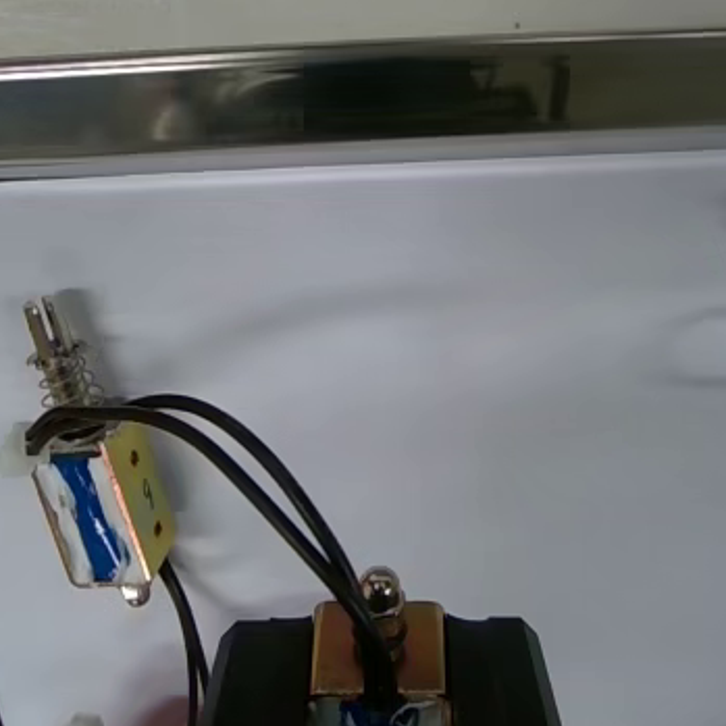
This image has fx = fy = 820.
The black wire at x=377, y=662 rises 6.3 centimeters from the table.
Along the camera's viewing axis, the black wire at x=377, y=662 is 9.2 centimeters out.
